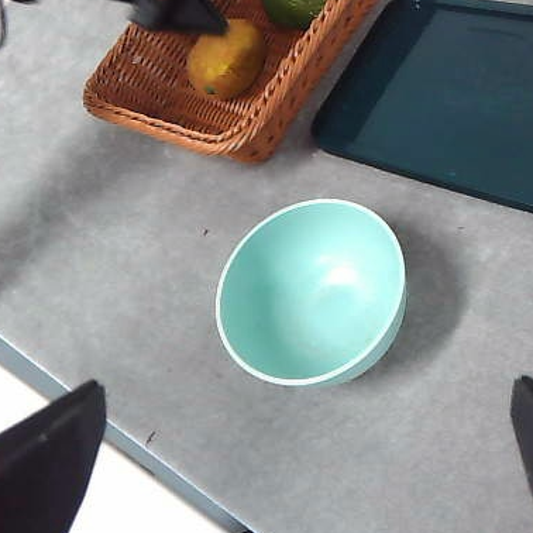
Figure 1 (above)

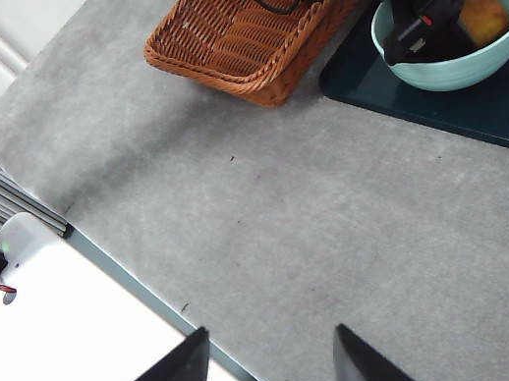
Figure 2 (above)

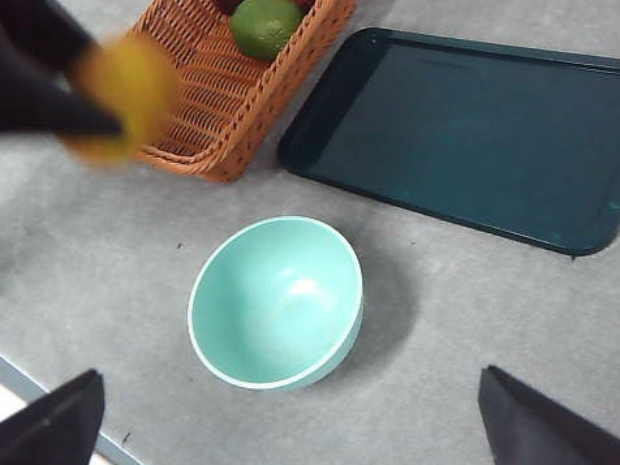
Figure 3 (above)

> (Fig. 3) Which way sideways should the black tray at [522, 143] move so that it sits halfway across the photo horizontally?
Left
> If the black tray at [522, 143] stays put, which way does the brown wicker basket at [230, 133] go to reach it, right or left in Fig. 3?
Right
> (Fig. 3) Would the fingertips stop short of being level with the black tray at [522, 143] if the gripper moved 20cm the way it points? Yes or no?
Yes
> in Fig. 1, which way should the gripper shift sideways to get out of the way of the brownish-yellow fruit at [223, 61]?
Right
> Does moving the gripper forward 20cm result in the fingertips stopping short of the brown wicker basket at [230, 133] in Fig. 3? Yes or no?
Yes
